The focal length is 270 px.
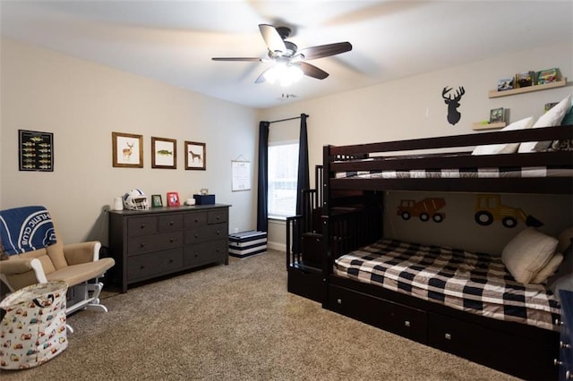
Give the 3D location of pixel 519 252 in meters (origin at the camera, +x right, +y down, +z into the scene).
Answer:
(1.84, 0.49, 2.16)

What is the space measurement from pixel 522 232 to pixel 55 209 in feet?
15.1

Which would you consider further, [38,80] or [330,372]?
[38,80]

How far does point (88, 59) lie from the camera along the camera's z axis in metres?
3.01

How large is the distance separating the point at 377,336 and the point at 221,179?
3.23 meters

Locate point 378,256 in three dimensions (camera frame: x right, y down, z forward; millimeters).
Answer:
(902, 647, 2699)

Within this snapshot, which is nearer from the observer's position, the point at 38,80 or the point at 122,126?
the point at 38,80

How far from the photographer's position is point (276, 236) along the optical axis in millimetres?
4871

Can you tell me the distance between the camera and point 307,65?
250 cm

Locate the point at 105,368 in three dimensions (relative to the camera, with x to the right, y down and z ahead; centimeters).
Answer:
(-118, 116, 179)

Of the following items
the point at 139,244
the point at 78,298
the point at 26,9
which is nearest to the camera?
the point at 26,9

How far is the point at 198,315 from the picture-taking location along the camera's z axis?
2.49 meters

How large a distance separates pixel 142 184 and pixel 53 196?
3.01 feet

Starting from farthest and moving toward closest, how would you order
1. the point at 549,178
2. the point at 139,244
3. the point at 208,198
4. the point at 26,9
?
the point at 208,198 → the point at 139,244 → the point at 26,9 → the point at 549,178

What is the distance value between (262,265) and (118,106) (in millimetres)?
2756

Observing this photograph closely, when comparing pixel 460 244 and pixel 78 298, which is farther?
pixel 460 244

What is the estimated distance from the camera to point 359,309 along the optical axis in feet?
7.89

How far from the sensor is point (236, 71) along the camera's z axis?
3.23 m

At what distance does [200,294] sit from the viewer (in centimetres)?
294

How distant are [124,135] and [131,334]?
2.30 meters

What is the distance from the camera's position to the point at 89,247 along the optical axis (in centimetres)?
270

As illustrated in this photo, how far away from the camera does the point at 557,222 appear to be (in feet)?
8.42

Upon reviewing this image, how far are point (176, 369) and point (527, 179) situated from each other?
8.39 ft
